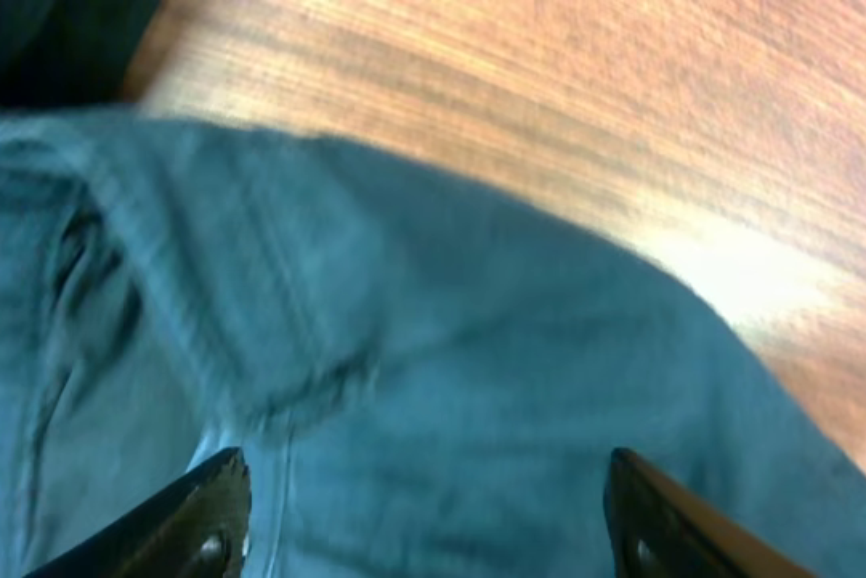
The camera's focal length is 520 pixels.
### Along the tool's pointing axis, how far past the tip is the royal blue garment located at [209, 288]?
7.4 cm

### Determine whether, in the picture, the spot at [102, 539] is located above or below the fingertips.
Below

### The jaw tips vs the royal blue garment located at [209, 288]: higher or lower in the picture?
Lower

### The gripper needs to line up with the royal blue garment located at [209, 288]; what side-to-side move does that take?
Left: 6.8 cm

